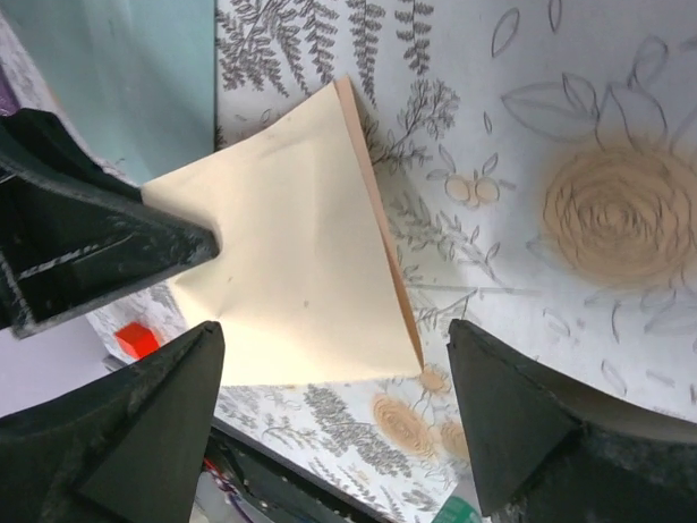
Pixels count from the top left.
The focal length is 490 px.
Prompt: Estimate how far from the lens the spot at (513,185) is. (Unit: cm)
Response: ~14.8 cm.

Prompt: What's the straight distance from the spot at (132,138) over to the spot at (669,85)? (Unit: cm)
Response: ~28.3 cm.

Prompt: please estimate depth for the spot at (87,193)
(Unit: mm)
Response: ~195 mm.

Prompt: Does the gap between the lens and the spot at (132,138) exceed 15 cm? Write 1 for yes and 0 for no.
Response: 1

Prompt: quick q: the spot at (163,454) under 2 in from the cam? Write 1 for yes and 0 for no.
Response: 0

